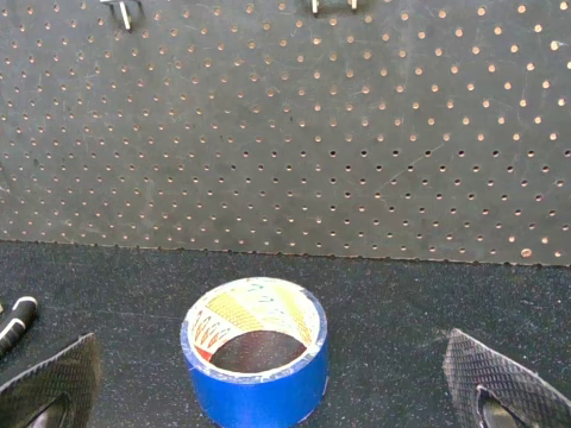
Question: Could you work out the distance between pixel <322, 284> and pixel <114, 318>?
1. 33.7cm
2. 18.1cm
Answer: 2

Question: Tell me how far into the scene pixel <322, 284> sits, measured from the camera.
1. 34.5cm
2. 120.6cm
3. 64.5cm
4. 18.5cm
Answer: 1

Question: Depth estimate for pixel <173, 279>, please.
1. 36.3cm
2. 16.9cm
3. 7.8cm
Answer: 1

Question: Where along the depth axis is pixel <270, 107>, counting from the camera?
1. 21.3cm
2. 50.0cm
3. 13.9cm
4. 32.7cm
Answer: 4

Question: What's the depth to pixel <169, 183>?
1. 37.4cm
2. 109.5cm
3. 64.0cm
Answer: 1

